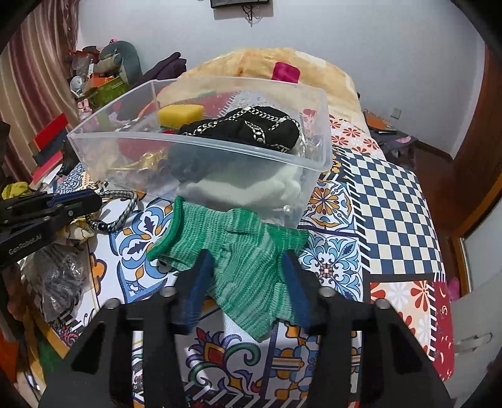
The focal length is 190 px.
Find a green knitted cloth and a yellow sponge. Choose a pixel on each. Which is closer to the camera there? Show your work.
Green knitted cloth: at (246, 248), depth: about 11.7 cm
Yellow sponge: at (173, 116), depth: about 23.0 cm
Compare the depths: 11.7 < 23.0
Answer: green knitted cloth
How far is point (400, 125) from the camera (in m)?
1.14
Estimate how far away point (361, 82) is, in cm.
101.7
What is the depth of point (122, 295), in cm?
11.6
